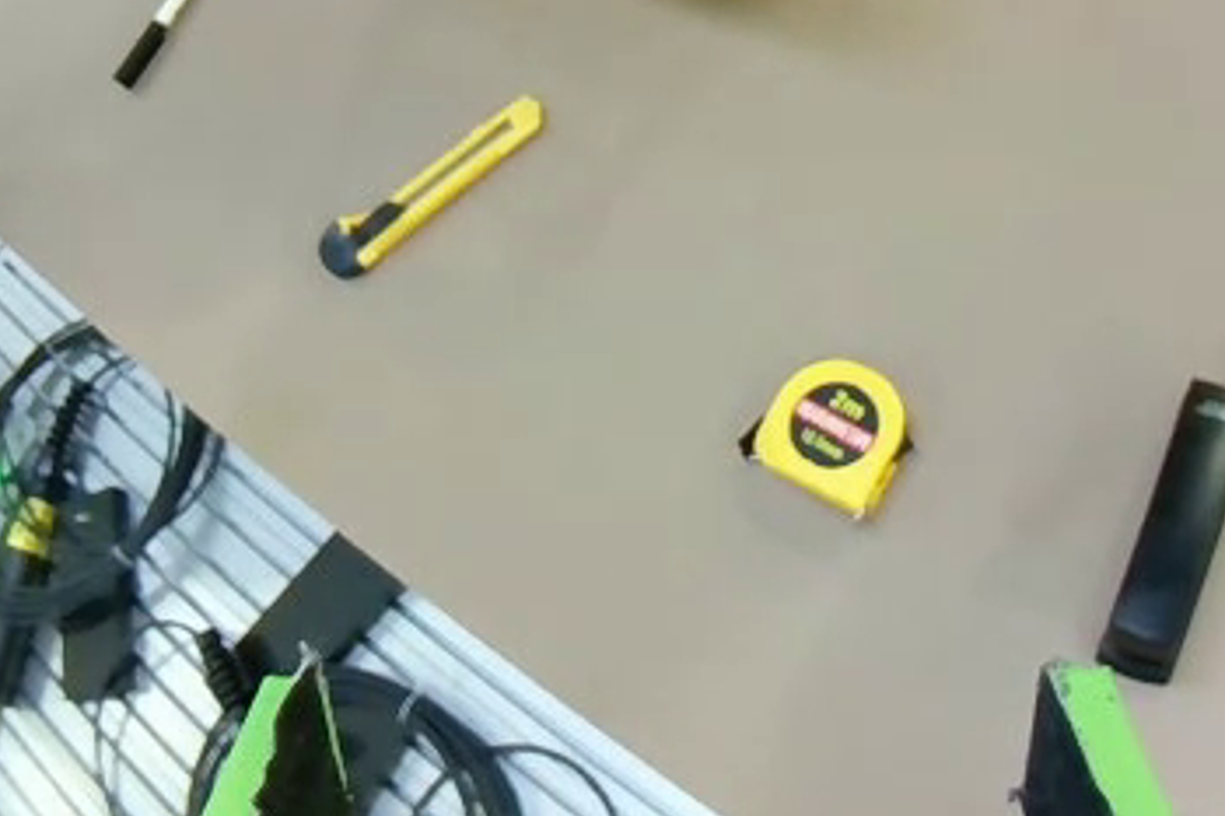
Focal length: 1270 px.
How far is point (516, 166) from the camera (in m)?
0.670
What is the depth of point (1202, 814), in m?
0.448
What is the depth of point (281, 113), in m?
0.745
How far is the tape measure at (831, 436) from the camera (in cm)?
54.7
